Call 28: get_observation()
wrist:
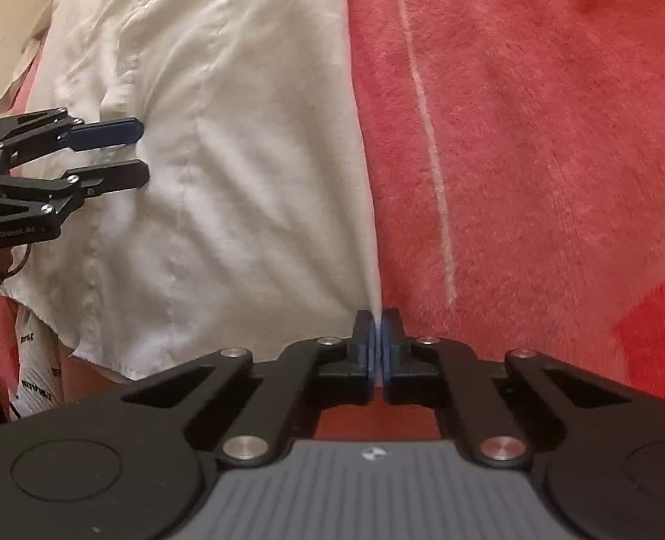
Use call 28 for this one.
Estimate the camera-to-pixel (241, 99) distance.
~193 millimetres

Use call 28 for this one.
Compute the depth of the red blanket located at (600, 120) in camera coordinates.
~116 millimetres

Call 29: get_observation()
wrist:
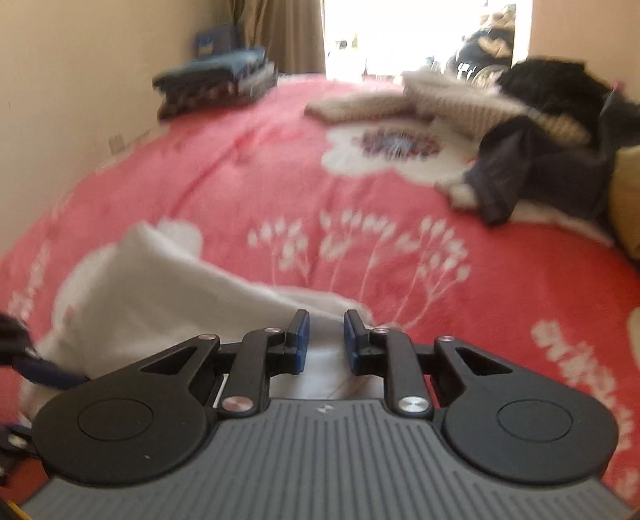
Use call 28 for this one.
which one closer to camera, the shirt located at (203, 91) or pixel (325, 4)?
pixel (325, 4)

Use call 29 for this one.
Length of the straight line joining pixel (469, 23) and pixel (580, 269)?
~3084 millimetres

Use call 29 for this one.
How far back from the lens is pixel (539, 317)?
~185 millimetres

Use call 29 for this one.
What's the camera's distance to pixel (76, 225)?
~335 millimetres

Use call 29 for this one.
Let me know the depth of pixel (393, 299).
~213 millimetres

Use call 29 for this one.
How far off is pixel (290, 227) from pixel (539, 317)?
~241 millimetres

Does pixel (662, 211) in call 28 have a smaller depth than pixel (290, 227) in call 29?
yes

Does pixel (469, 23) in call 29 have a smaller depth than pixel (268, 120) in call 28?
no

